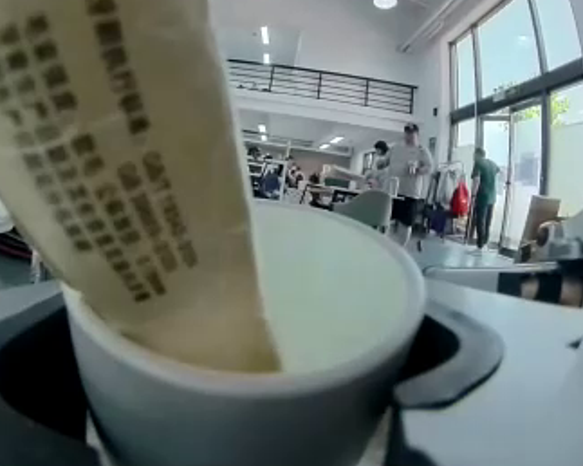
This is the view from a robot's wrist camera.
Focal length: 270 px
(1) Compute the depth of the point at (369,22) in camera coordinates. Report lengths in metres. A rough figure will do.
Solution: 5.51
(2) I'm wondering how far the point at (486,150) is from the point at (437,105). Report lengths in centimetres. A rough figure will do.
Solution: 162
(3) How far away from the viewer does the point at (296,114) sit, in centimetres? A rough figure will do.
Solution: 623
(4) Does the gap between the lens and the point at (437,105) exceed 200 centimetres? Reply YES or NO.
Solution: YES
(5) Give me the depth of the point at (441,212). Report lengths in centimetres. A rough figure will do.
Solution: 528
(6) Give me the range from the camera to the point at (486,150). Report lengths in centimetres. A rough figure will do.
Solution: 461
